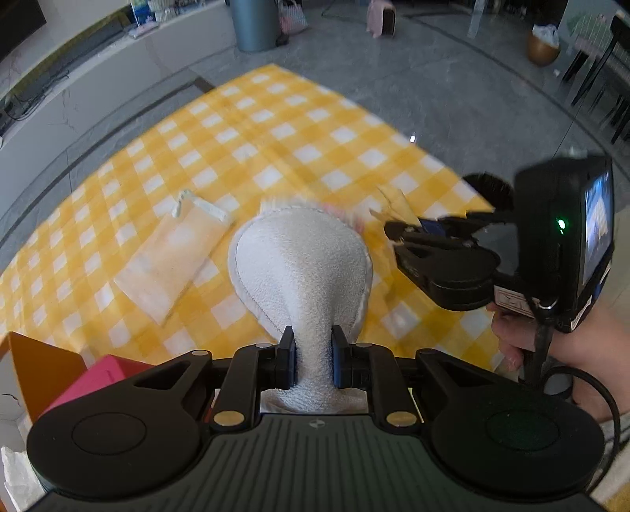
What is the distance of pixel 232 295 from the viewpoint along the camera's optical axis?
0.277m

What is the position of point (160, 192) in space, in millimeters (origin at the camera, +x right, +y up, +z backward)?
(-196, 89, -327)

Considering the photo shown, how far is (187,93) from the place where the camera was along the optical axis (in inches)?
43.70

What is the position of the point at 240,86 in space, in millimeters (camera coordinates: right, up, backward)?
(-129, 301, -426)

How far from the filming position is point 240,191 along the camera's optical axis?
0.325 metres

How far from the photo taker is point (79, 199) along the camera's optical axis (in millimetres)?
336

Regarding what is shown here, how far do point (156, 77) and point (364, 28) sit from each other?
128.0 centimetres

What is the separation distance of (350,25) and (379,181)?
1801 millimetres

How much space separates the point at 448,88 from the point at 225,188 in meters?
1.293

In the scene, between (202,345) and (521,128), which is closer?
(202,345)

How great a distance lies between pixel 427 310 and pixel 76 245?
1.439ft

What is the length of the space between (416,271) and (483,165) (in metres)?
0.972

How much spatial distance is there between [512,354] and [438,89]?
1332 millimetres

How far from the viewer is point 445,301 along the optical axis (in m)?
0.150

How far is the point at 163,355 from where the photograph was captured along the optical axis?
0.257 m

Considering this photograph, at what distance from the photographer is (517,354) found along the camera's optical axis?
0.155 metres

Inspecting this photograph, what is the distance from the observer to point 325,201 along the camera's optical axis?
0.315m

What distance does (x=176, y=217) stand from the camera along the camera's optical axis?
12.04 inches

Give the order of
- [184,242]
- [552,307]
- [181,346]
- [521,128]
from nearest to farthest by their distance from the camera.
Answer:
[552,307], [181,346], [184,242], [521,128]

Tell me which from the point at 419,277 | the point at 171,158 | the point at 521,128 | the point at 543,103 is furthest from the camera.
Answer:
the point at 543,103

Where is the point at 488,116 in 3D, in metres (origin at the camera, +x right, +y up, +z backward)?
(0.767, 0.651, -1.023)

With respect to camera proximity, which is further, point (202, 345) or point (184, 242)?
point (184, 242)

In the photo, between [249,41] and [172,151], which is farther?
[249,41]
